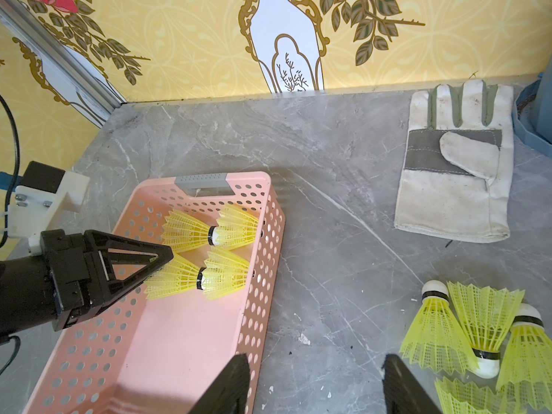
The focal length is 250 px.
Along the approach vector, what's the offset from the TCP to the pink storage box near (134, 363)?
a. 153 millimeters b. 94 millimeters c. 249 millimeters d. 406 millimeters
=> a.
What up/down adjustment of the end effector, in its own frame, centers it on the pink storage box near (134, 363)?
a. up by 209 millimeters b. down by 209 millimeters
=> b.
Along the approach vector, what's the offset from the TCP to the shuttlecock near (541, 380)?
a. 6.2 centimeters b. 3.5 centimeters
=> a.
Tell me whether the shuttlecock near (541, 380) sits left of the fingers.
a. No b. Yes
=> a.
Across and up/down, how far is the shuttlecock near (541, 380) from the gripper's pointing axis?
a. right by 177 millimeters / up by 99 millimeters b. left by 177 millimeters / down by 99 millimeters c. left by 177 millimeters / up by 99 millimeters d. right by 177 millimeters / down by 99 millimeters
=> d.
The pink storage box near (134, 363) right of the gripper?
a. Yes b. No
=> b.
